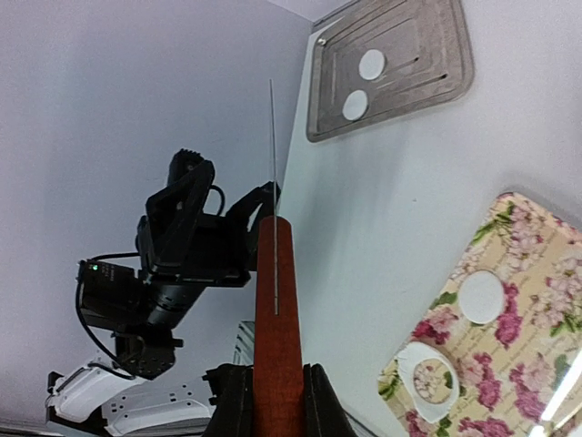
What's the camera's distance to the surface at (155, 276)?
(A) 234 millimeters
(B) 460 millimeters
(A) 234 millimeters
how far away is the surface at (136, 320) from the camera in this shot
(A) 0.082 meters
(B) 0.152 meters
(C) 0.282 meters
(C) 0.282 meters
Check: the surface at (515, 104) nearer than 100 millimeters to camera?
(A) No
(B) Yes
(A) No
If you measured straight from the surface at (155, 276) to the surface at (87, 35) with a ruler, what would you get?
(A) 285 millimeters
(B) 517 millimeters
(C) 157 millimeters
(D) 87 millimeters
(B) 517 millimeters
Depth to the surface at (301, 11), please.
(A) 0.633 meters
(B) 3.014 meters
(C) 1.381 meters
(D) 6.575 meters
(A) 0.633 meters
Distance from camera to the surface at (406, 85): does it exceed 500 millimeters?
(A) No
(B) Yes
(A) No
